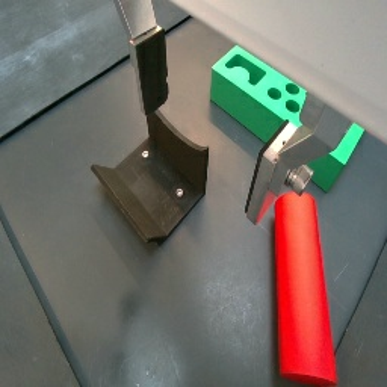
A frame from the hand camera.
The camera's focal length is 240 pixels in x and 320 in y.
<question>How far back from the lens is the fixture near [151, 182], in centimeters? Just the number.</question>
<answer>34.5</answer>
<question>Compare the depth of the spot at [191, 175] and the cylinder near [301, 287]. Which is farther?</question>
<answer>spot at [191, 175]</answer>
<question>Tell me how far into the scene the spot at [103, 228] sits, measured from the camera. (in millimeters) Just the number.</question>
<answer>320</answer>
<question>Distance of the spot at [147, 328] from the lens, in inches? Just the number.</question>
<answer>10.5</answer>
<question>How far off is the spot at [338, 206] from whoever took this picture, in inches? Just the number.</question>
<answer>13.2</answer>
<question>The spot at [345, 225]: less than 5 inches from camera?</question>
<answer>No</answer>
